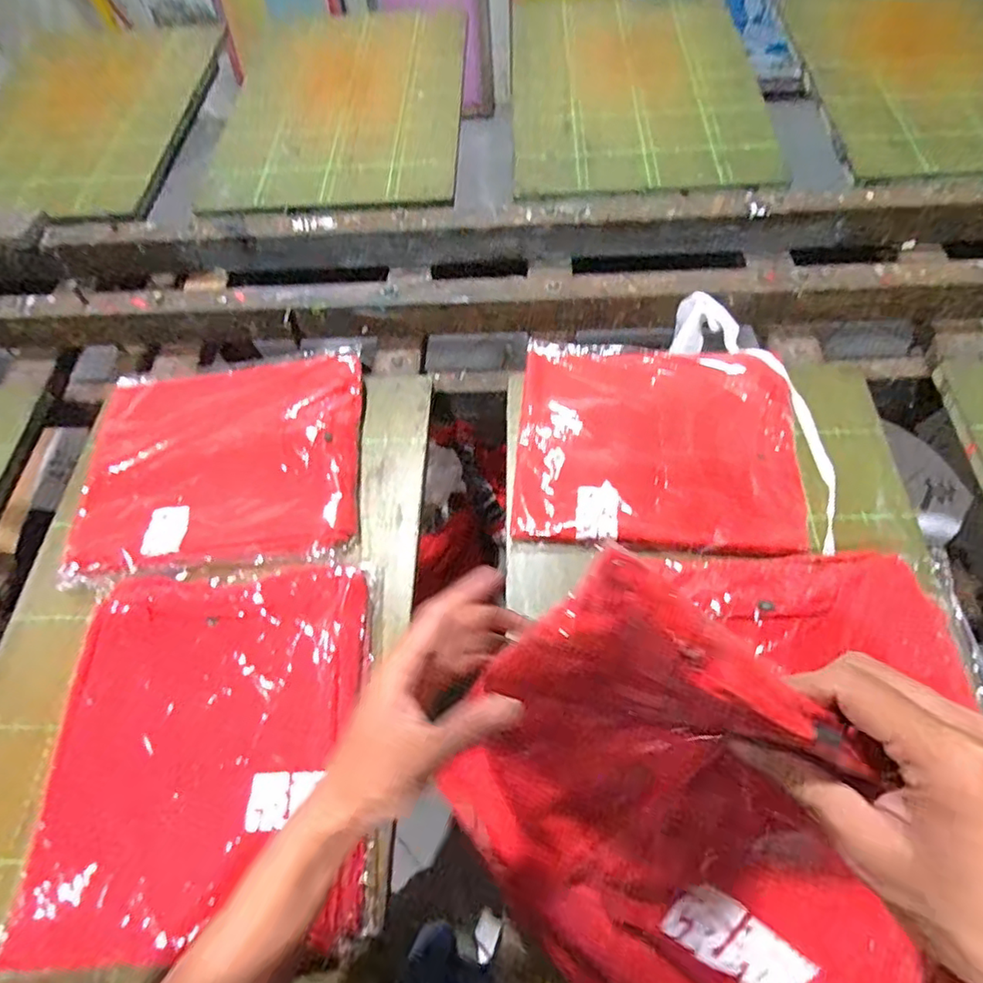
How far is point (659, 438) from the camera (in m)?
0.625
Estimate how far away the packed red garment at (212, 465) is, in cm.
64.9
